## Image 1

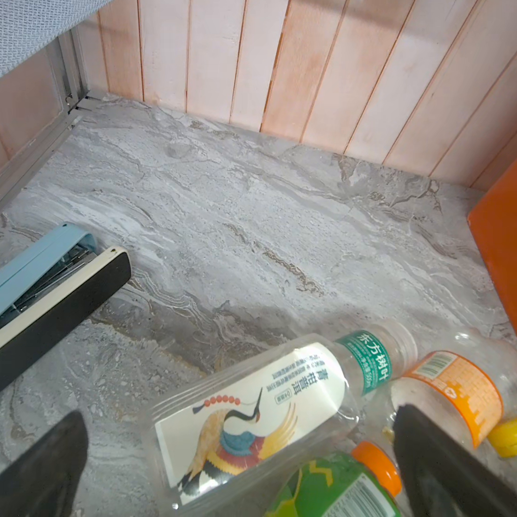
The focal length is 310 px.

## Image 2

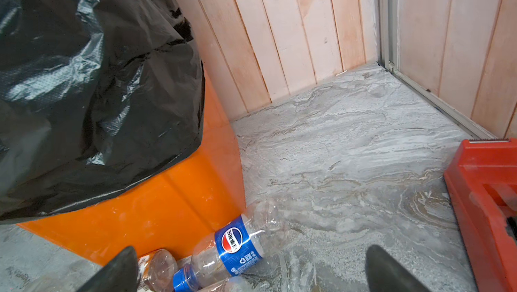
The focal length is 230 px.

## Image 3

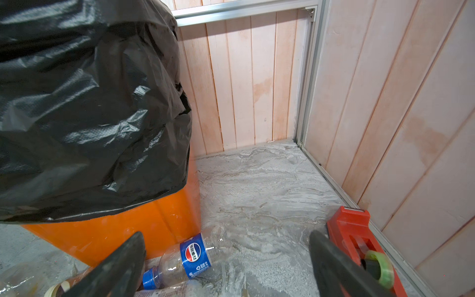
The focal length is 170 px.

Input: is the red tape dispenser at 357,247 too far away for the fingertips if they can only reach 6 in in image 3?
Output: Yes.
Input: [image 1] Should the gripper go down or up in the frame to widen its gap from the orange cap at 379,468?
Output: up
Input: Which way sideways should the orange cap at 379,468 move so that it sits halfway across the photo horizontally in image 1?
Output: left
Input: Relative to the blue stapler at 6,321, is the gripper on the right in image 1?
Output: Yes.
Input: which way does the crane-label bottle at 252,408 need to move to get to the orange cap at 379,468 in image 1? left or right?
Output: right
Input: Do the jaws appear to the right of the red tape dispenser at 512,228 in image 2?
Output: No.
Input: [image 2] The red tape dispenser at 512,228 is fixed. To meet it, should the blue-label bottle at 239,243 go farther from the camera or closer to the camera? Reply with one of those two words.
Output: closer
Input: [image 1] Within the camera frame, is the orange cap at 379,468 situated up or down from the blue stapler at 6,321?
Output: down
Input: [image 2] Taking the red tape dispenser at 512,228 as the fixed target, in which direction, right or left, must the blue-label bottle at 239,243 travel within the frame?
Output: right
